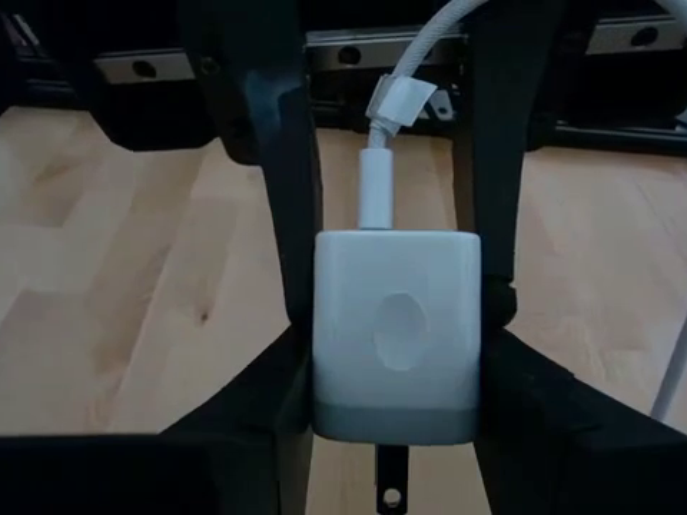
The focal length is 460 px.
- Estimate the small white charger block's real width, not how big it looks in the image.
- 32 millimetres
- Give me the depth of the small white charger block.
- 90 millimetres
